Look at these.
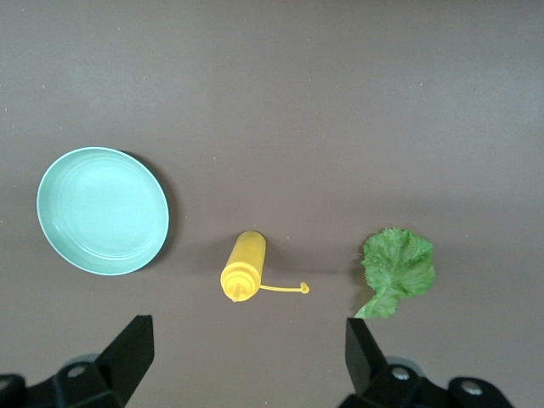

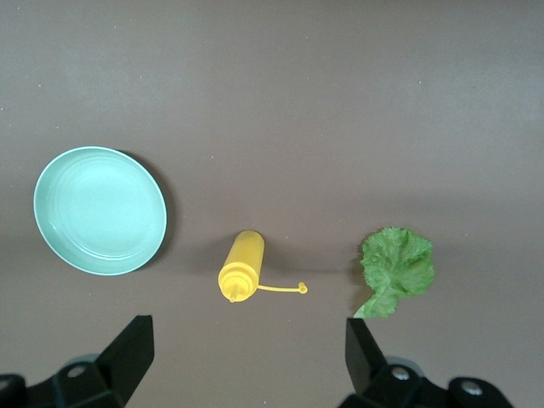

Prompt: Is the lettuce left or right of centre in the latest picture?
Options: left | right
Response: right

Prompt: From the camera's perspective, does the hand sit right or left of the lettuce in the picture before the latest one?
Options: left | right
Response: left

